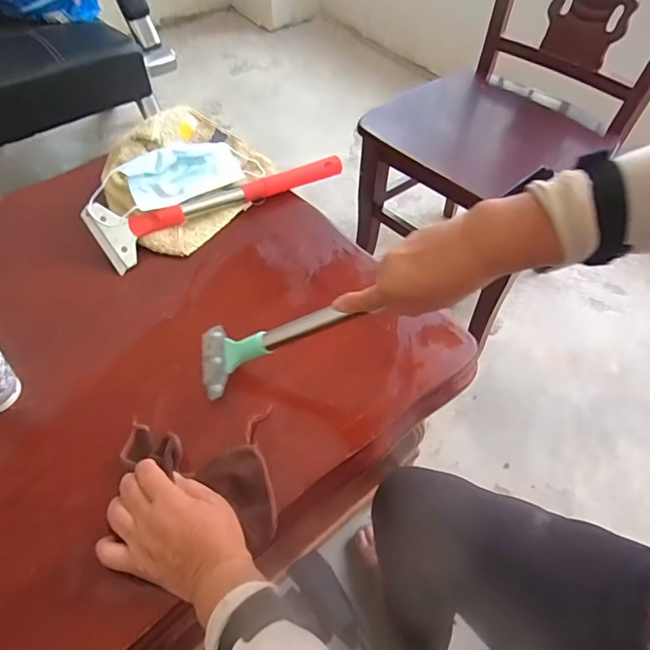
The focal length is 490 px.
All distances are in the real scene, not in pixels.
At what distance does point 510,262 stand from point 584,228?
0.054 meters

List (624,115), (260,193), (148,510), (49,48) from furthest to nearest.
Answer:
1. (49,48)
2. (624,115)
3. (260,193)
4. (148,510)

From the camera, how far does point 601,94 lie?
3.201 feet

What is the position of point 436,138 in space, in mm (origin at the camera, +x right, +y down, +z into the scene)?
(236, -397, 1031)

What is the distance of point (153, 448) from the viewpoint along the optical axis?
0.502m

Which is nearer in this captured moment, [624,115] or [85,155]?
[624,115]

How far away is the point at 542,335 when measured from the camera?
1205mm

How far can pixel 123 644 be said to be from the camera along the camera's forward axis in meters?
0.404

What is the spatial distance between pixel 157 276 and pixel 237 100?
139.9 centimetres

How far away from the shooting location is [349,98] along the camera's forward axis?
74.34 inches

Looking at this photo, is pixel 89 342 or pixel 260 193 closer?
pixel 89 342

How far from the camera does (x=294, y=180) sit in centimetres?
77.0

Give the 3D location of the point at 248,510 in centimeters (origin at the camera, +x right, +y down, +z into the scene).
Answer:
(-7.4, 17.9, 46.8)

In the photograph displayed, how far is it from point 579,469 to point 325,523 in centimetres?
57.1

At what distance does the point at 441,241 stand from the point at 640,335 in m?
1.118

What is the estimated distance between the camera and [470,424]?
3.425ft

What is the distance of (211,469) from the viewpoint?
48.1 centimetres

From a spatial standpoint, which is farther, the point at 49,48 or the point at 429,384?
the point at 49,48

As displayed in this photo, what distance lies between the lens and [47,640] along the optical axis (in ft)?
1.351

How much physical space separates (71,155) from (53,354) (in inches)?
48.89

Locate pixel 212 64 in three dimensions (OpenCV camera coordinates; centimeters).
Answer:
(-45.1, -104.3, 194.1)

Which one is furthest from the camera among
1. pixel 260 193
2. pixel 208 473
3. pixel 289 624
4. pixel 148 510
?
pixel 260 193

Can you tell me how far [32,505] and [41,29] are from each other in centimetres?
115.4
